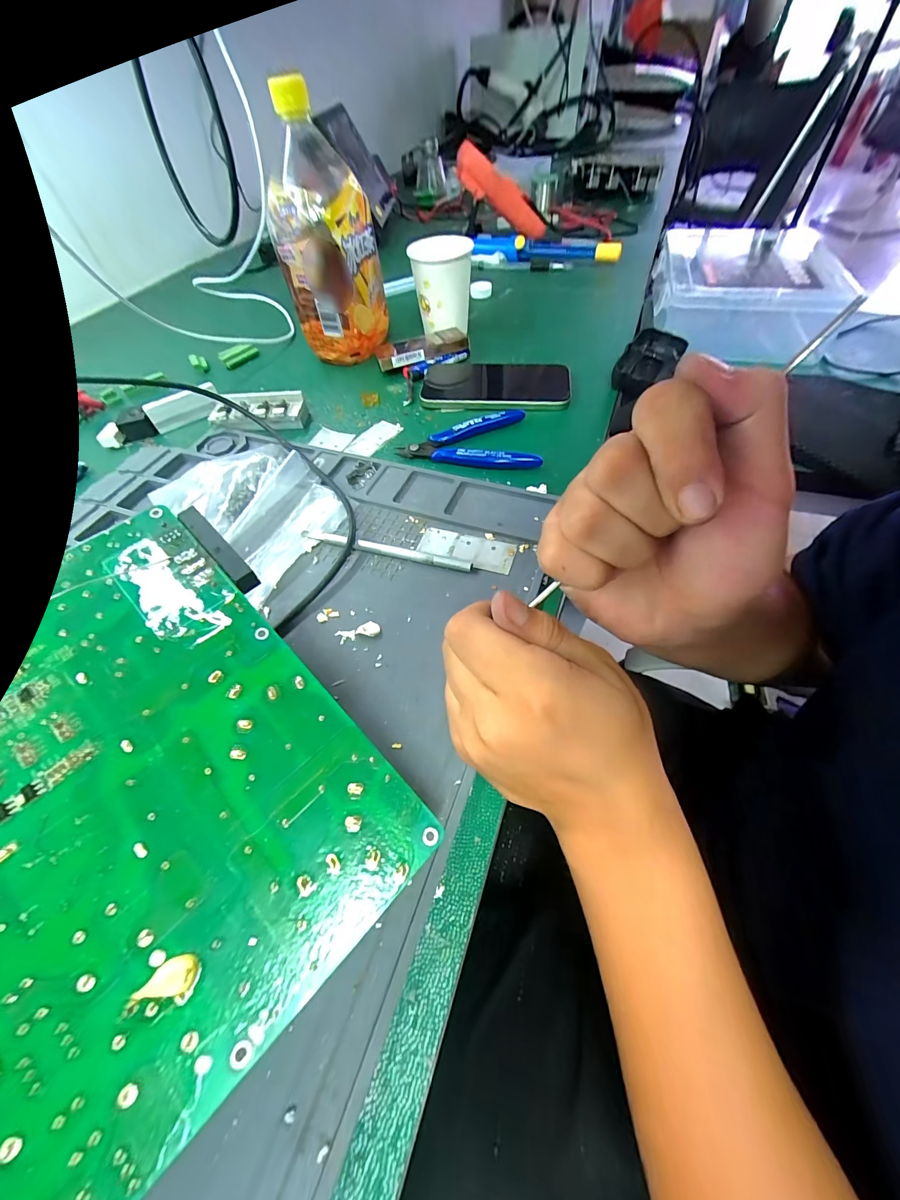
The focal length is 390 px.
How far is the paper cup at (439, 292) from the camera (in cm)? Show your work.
Opposite edges: (438, 235), (440, 333)
Real span across the line of sight ~ 11.2 cm
Apparent span = sqrt((440 - 438)**2 + (333 - 235)**2) = 98 px
Distance from the camera = focal length * real span / apparent span = 390 * 11.2 / 98 = 44.6 cm
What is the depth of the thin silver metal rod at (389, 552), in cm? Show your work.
Opposite edges: (304, 533), (472, 568)
Real span across the line of sight ~ 12.3 cm
Apparent span = sqrt((472 - 304)**2 + (568 - 533)**2) = 172 px
Distance from the camera = focal length * real span / apparent span = 390 * 12.3 / 172 = 27.9 cm
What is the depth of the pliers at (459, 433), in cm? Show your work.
Opposite edges: (401, 454), (538, 455)
Real span across the line of sight ~ 12.2 cm
Apparent span = sqrt((538 - 401)**2 + (455 - 454)**2) = 137 px
Distance from the camera = focal length * real span / apparent span = 390 * 12.2 / 137 = 34.7 cm
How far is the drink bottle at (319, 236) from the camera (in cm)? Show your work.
Opposite edges: (272, 75), (365, 359)
Real span across the line of sight ~ 30.5 cm
Apparent span = sqrt((365 - 272)**2 + (359 - 75)**2) = 299 px
Distance from the camera = focal length * real span / apparent span = 390 * 30.5 / 299 = 39.8 cm
